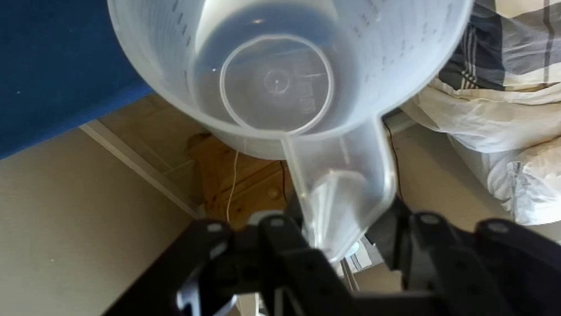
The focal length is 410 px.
### So how far away from us is the surface at (518, 237) in this picture in centimeters? Use a full sentence.
The image puts the surface at (518, 237) at a depth of 11.9 cm.

### Compute the depth difference, the surface at (469, 156) minus the surface at (496, 233). In centimeters, please. Use a full sentence.
The difference in camera distance, the surface at (469, 156) minus the surface at (496, 233), is 144.0 cm.

### Estimate the distance that separates the surface at (518, 237) and the surface at (496, 233). In centimeters, please. Use a full sentence.
A string stretched from the surface at (518, 237) to the surface at (496, 233) would measure 0.6 cm.

### For my depth test, please say which of the surface at (362, 214) and the surface at (497, 173) is the farther object. Use a full sentence.
Of the surface at (362, 214) and the surface at (497, 173), the one farther from the camera is the surface at (497, 173).

